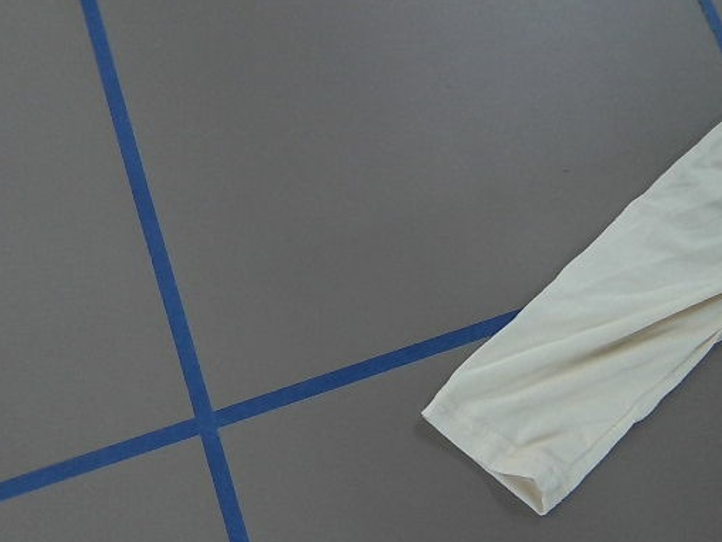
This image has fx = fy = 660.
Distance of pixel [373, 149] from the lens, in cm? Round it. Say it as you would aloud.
Forty-two centimetres
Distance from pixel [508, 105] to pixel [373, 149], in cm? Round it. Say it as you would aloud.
Nine centimetres
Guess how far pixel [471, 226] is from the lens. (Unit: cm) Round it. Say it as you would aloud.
Forty-one centimetres
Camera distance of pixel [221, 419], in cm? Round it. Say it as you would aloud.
Thirty-eight centimetres
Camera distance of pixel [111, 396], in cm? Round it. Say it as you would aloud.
Thirty-eight centimetres
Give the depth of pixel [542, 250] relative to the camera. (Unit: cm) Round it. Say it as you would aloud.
Forty-one centimetres
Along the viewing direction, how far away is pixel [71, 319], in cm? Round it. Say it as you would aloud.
Thirty-nine centimetres
